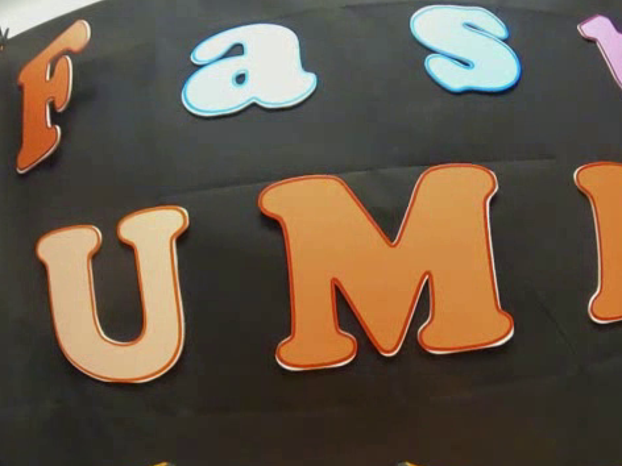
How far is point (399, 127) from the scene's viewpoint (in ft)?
2.281

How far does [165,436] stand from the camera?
599 mm

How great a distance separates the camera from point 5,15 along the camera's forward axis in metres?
0.798

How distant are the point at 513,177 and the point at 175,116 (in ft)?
1.979

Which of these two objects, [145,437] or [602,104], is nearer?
[145,437]

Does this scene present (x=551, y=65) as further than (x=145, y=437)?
Yes

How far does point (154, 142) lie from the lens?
2.288 feet

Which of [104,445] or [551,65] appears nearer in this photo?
[104,445]

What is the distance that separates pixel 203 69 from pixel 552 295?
0.778 m

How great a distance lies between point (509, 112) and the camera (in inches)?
27.69

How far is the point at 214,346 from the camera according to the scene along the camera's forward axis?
631 mm

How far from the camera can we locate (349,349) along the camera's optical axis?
624 mm

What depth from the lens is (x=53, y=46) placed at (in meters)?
0.751

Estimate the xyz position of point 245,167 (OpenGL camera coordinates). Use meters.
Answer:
(-0.106, 0.125, -0.687)

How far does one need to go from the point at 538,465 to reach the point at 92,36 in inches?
53.07

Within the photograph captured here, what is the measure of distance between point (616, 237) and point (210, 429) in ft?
2.741

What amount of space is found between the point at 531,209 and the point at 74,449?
958mm

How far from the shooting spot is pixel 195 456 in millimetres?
594

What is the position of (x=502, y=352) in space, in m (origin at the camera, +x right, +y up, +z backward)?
(0.323, -0.213, -0.623)

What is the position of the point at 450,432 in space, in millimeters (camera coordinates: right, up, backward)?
(240, -367, -601)

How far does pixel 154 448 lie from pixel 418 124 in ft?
2.563
